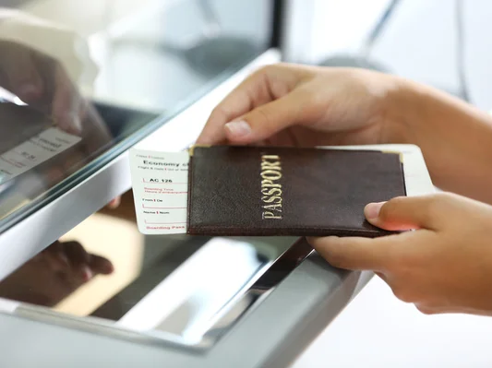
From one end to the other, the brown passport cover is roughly 133 millimeters.
